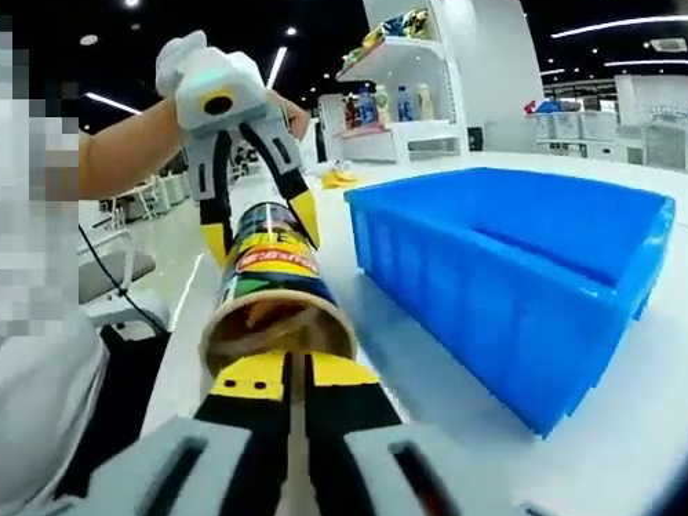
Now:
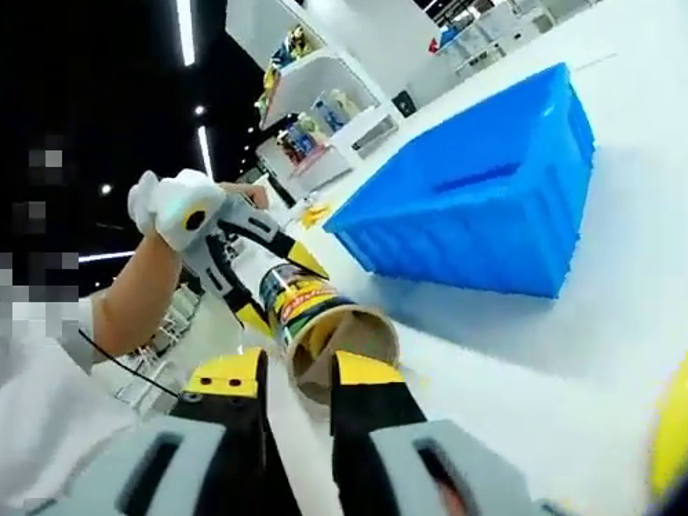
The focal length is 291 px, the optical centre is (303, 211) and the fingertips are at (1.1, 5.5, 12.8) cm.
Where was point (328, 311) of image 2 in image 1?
[293, 292]
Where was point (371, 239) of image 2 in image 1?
[387, 238]
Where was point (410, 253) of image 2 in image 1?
[421, 279]
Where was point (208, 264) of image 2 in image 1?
[206, 159]
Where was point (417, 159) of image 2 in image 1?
[474, 187]
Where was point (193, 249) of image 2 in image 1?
[200, 135]
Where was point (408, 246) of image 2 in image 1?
[424, 271]
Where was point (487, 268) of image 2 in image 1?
[494, 350]
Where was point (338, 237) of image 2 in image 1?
[352, 214]
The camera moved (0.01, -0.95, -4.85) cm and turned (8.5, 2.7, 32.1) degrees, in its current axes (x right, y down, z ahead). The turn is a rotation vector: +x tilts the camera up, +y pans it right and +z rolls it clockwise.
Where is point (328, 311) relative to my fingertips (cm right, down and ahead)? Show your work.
Same point in image 1: (293, 292)
Lens distortion: too large to triangulate
Estimated depth: about 15.5 cm
Right of the camera: about 1.4 cm
Down from the camera: about 5.5 cm
Offset = (right, down, depth) - fingertips = (1.4, 5.5, 15.5) - (1.1, 5.5, 12.8) = (0.3, 0.0, 2.7) cm
Would the fingertips close on that exact spot? no
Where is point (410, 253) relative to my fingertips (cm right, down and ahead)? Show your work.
Same point in image 1: (421, 279)
Lens distortion: too large to triangulate
Estimated depth: about 19.9 cm
Right of the camera: about 7.7 cm
Down from the camera: about 3.0 cm
Offset = (right, down, depth) - fingertips = (7.7, 3.0, 19.9) - (1.1, 5.5, 12.8) = (6.6, -2.5, 7.1) cm
Would the fingertips close on that exact spot? no
